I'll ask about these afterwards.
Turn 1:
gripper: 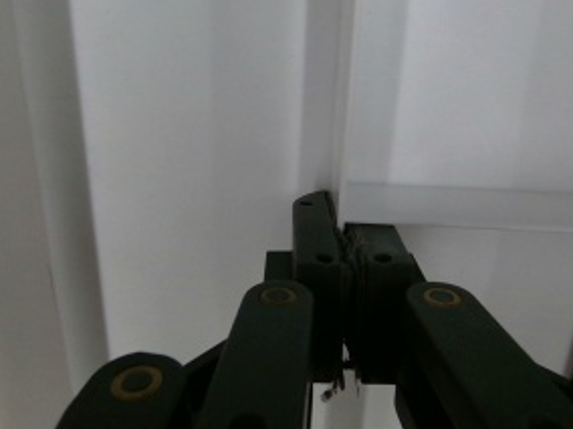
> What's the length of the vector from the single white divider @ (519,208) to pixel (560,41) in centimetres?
5.1
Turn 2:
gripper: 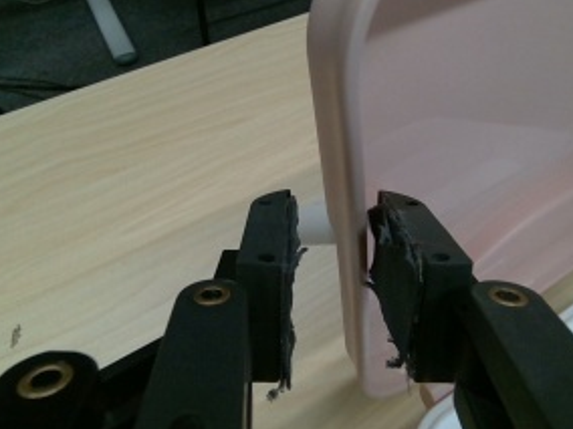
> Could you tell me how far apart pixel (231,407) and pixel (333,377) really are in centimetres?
26.0
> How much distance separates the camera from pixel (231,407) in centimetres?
5.1
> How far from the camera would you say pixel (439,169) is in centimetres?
16.6
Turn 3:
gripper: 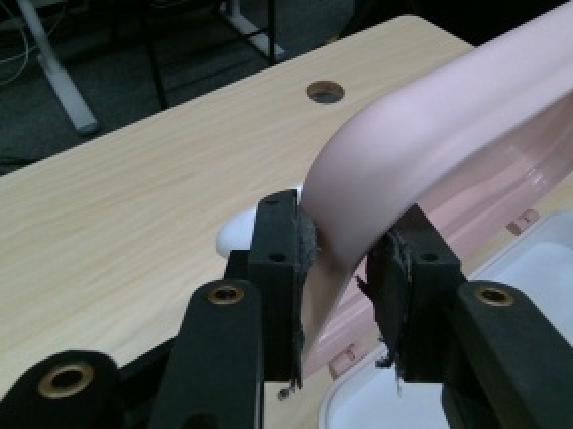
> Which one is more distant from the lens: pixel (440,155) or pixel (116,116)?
pixel (116,116)
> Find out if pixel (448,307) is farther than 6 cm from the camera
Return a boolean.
True
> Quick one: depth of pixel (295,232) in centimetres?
8.9
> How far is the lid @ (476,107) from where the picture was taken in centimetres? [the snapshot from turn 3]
8.6
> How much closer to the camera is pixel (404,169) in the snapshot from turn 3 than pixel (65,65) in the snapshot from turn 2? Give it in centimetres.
127.7
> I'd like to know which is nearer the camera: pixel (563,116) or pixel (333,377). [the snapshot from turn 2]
pixel (563,116)
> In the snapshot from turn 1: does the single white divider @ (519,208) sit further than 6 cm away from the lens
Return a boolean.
True
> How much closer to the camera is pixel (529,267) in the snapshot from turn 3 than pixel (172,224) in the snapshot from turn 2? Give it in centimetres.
7.7
